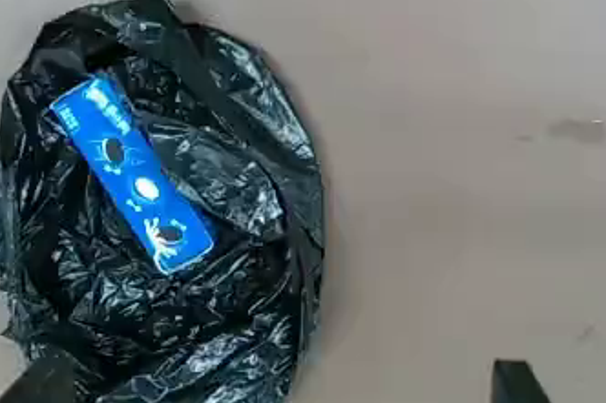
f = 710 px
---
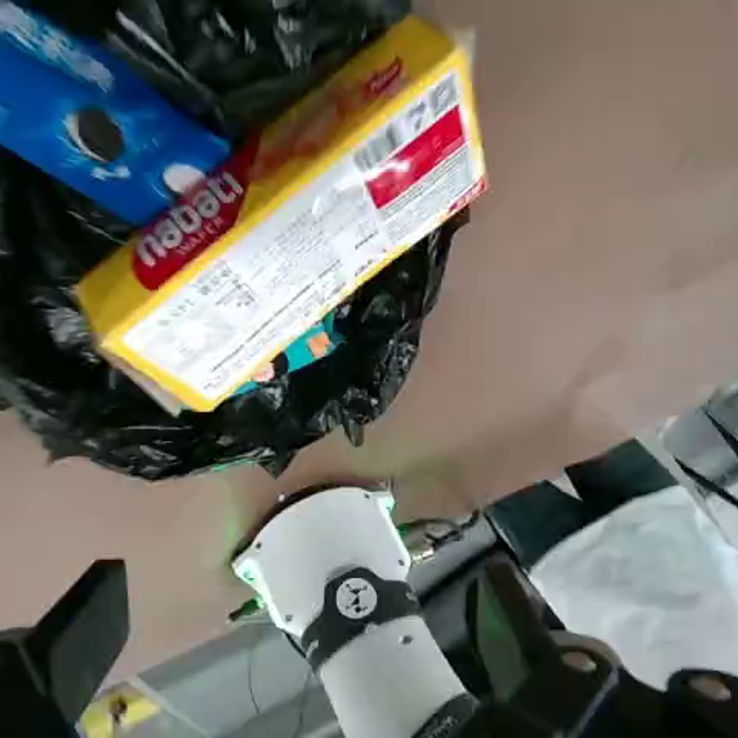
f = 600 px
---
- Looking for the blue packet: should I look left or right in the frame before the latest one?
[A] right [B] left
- B
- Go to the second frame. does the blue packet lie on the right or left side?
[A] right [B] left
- B
